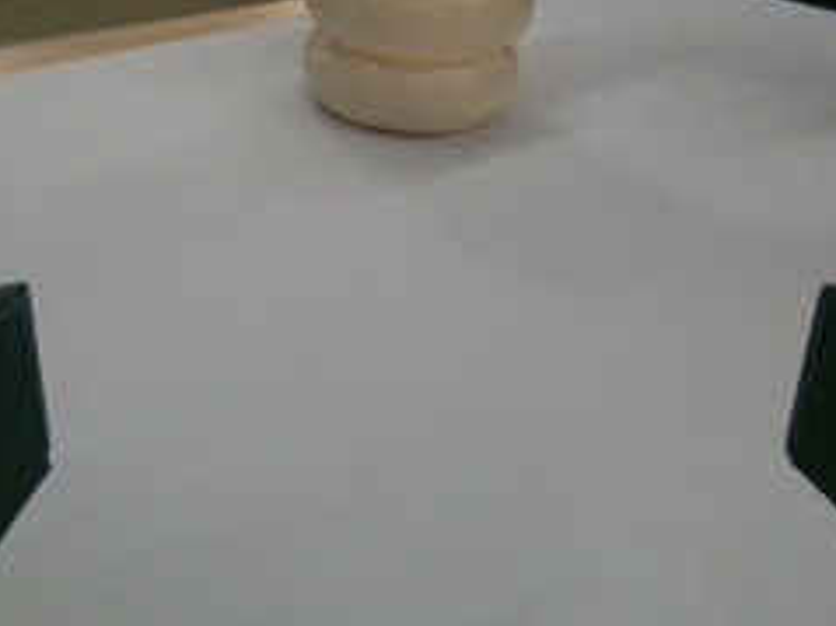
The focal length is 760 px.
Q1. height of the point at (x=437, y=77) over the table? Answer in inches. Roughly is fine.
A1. approx. 1 in

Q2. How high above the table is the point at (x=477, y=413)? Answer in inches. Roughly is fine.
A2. approx. 0 in

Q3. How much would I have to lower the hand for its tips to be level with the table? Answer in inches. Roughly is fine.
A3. approx. 3 in

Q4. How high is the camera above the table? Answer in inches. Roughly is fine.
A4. approx. 6 in

